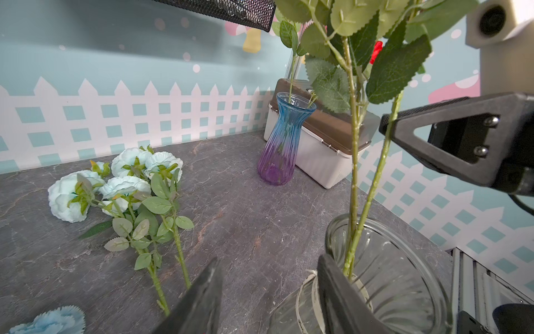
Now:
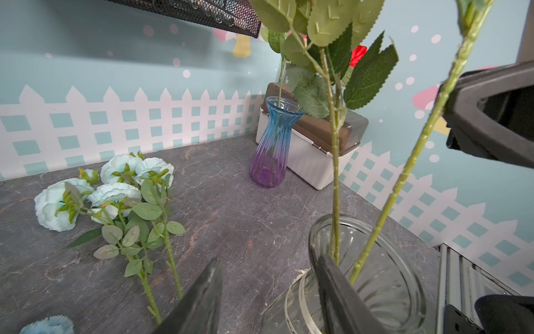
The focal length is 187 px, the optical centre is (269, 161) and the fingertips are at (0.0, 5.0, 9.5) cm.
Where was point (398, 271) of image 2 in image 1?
[419, 276]
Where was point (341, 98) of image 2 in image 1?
[363, 92]
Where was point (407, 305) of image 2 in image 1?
[430, 313]
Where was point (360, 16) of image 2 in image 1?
[386, 3]
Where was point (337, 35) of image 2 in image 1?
[363, 24]
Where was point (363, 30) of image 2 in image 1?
[390, 18]
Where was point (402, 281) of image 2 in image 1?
[423, 287]
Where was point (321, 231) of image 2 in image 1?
[337, 231]
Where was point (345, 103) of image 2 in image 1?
[367, 98]
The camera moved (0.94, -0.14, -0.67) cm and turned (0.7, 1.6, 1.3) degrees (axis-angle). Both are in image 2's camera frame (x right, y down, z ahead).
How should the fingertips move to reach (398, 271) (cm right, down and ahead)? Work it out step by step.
Match in image 1: (419, 276)
Lens distortion: small
Without the rotation = (419, 276) rotated by (-0.7, -1.6, -1.3) degrees = (414, 273)
Disparity in x = 414 − 398 = 16 px
Pixels from centre = 414 − 269 = 145 px
Depth = (focal length × move right − pixels from centre × move ahead) / disparity = (187 × 0.94 − 145 × (-0.67)) / 16 = (175.78 − (-97.15)) / 16 = 272.93 / 16 = 17.1 cm
Right of the camera ≈ 11.8 cm
Down from the camera ≈ 9.4 cm
Offset = (right, down, depth) − fingertips = (11.8, 9.4, 17.1) − (0.0, 5.0, 9.5) = (11.8, 4.4, 7.6) cm
Between the fingers? no
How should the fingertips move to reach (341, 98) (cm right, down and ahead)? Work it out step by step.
Match in image 1: (363, 92)
Lens distortion: small
Without the rotation = (363, 92) rotated by (-0.7, -1.6, -1.3) degrees = (355, 93)
Disparity in x = 355 − 341 = 14 px
Pixels from centre = 355 − 269 = 86 px
Depth = (focal length × move right − pixels from centre × move ahead) / disparity = (187 × 0.94 − 86 × (-0.67)) / 14 = (175.78 − (-57.62)) / 14 = 233.4 / 14 = 16.7 cm
Right of the camera ≈ 6.5 cm
Down from the camera ≈ -5.3 cm
Offset = (right, down, depth) − fingertips = (6.5, -5.3, 16.7) − (0.0, 5.0, 9.5) = (6.5, -10.3, 7.2) cm
Between the fingers? no
